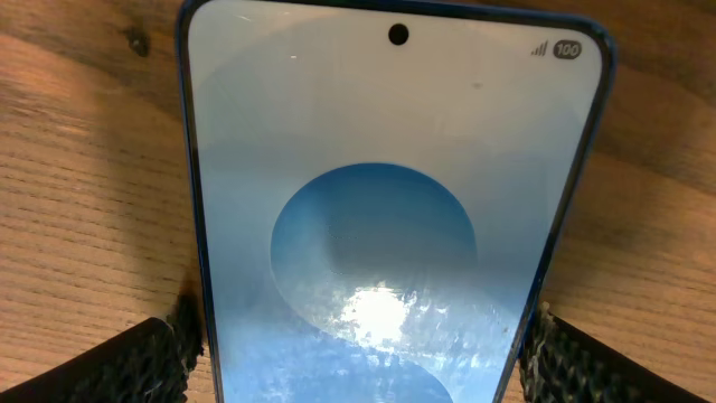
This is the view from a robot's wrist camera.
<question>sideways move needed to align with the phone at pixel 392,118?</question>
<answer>Right by 0.7 cm.</answer>
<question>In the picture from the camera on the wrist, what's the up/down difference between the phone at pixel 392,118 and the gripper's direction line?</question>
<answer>Up by 5.7 cm.</answer>
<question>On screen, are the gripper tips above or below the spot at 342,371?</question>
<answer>Above.</answer>
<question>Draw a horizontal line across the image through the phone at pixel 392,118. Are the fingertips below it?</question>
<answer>Yes.</answer>
